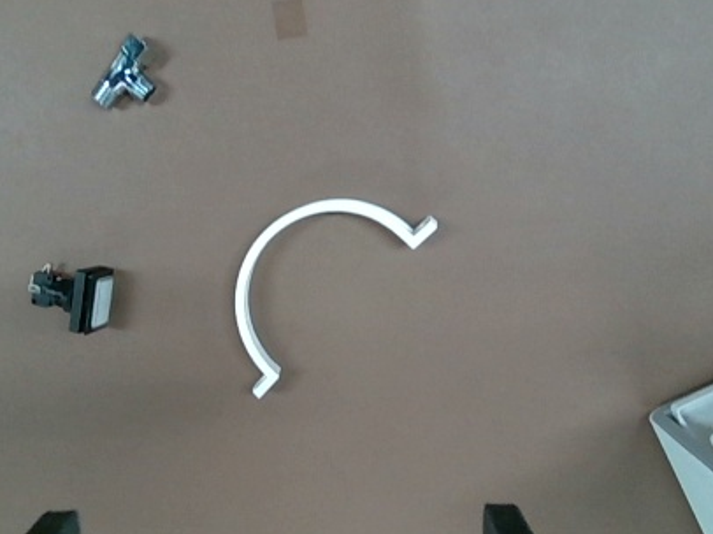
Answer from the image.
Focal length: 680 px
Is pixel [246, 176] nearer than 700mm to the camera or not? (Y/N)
Y
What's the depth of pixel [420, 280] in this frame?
roughly 552mm
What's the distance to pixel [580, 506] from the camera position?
roughly 585mm
